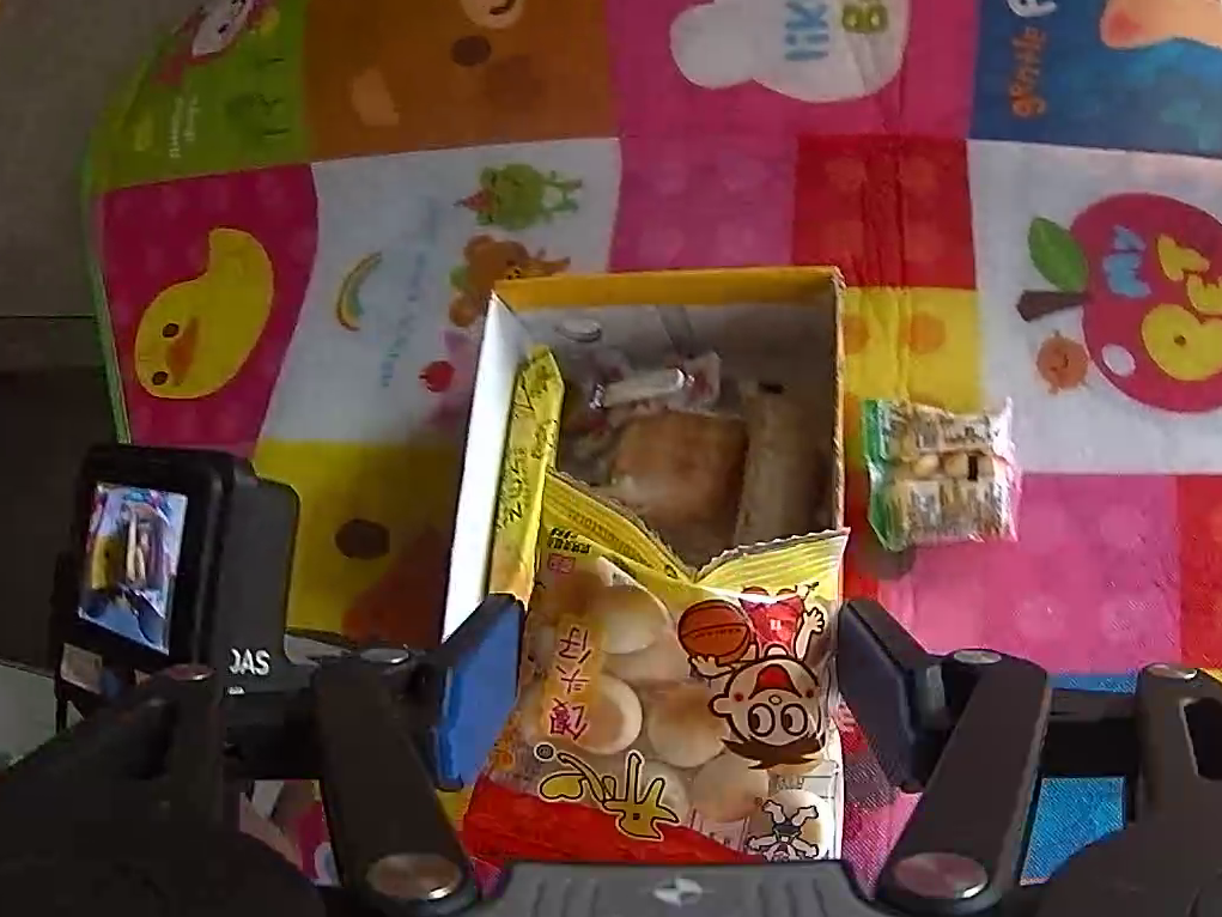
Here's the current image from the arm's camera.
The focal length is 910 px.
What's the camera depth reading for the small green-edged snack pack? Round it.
About 16 inches.
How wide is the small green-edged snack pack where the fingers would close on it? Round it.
About 3 inches.
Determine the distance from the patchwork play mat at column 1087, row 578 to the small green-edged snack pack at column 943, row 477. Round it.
About 3 inches.
